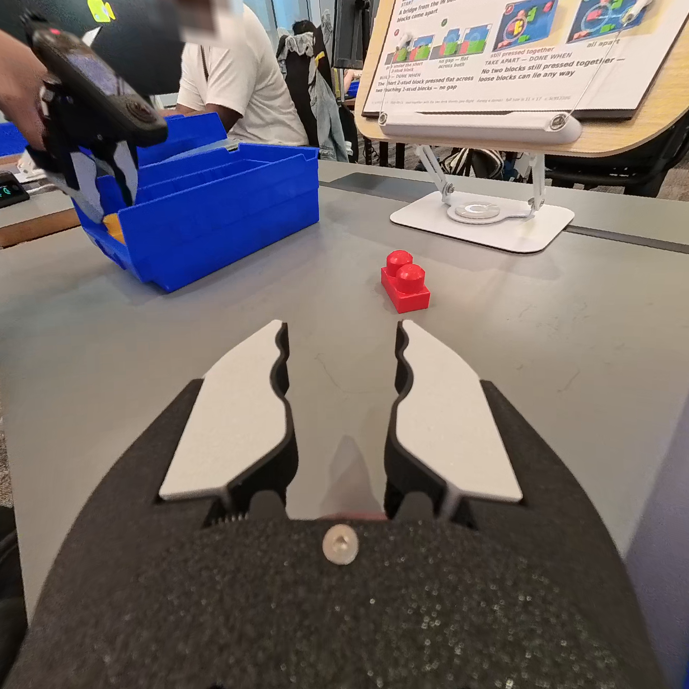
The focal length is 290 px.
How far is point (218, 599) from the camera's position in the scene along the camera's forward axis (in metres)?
0.043

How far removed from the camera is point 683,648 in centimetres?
11.5

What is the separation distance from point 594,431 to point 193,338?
1.096ft

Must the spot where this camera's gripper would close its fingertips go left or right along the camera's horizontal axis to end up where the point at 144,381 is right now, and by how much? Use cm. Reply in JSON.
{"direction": "left", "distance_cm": 17.4}

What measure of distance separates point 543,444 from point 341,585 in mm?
58

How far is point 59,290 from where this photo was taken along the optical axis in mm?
393

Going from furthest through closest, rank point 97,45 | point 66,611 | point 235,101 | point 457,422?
point 97,45, point 235,101, point 457,422, point 66,611

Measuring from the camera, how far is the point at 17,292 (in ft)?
1.308

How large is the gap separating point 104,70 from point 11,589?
479mm

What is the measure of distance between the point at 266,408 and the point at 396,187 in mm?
618

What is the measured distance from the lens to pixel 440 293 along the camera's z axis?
30.7 cm

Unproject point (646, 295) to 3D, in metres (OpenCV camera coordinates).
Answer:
(0.287, -0.047, 0.274)

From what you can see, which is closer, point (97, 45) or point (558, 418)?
point (558, 418)

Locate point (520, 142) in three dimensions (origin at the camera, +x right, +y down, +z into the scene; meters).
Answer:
(0.169, -0.195, 0.279)

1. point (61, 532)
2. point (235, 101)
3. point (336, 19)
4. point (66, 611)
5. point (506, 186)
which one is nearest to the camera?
point (66, 611)

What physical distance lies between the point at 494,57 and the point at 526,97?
2.26 inches

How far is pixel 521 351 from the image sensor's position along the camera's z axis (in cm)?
23.8

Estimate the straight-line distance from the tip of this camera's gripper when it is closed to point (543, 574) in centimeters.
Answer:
11.2

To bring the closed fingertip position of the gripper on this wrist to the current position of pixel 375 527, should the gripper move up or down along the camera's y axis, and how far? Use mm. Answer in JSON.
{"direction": "down", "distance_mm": 42}

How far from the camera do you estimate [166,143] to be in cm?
79.8

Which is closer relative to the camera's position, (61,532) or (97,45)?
(61,532)

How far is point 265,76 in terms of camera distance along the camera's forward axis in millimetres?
1090

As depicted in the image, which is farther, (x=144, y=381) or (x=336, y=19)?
(x=336, y=19)

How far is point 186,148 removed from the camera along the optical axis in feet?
2.764

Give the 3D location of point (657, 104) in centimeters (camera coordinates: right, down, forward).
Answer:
(24.0, -18.4, 22.1)

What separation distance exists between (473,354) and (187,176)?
1.732 ft

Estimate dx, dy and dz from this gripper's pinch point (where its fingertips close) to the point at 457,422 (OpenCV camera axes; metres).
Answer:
(0.031, 0.030, -0.067)
